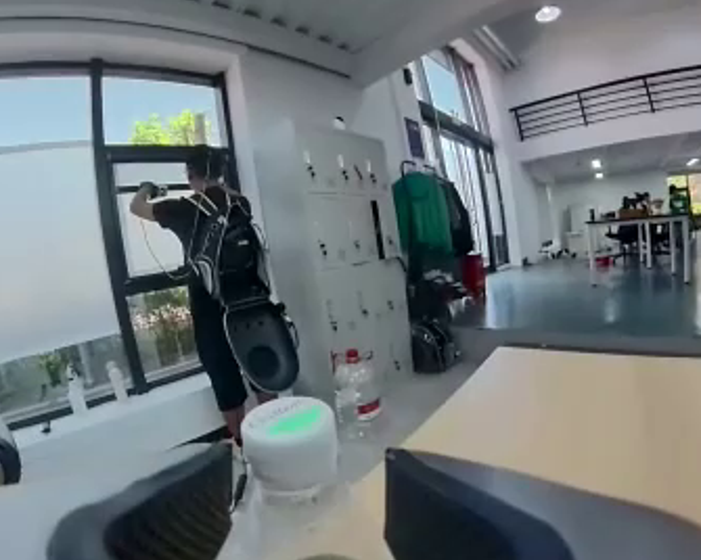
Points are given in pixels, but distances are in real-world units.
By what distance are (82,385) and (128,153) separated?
4.622ft

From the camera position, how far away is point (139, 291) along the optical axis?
160.5 cm

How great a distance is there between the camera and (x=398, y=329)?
7.249 feet

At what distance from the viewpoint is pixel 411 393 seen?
2072mm

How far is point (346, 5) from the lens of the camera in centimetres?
191.3

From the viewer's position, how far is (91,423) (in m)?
1.19

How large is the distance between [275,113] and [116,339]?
180.9 centimetres

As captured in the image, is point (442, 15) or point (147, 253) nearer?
point (147, 253)

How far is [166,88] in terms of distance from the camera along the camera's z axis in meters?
1.79

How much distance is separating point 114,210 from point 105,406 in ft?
3.71

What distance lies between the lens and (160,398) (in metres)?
1.47

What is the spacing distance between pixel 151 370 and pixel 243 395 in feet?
2.25

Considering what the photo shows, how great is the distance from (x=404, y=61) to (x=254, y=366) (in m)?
2.54

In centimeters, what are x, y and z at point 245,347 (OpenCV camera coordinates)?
(-45.2, 29.6, 131.3)

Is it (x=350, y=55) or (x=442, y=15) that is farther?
(x=350, y=55)

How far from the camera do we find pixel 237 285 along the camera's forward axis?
1365 mm

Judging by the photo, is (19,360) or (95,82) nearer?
(19,360)

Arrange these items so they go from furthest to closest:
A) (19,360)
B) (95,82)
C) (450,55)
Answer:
(450,55) > (95,82) > (19,360)

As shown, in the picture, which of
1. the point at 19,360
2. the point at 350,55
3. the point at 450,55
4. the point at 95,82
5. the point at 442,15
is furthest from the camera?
the point at 450,55

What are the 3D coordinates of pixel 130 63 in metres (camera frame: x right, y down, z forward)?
(-1.372, -1.447, 1.570)

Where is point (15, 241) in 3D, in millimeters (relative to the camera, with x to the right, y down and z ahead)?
(-1759, -241, 1159)

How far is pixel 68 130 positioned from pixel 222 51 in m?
1.11

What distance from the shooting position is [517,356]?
68.5 cm
